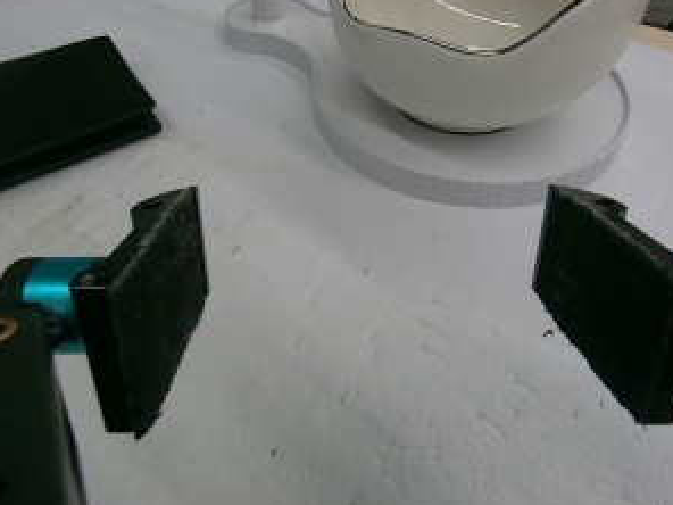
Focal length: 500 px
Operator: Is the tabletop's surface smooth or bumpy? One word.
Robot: Bumpy
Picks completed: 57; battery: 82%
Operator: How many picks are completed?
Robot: 57 picks are completed.
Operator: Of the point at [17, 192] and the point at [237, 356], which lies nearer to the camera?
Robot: point at [237, 356]
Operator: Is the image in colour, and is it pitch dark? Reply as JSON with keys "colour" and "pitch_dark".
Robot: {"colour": true, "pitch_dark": false}
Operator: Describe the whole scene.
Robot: Two black gripper fingers are held apart over a white, textured surface. Beyond them, a white bowl with a dark wavy rim sits on a round white base. A flat black object lies at the upper left.
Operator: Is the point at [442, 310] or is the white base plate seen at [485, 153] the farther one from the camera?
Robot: white base plate seen at [485, 153]
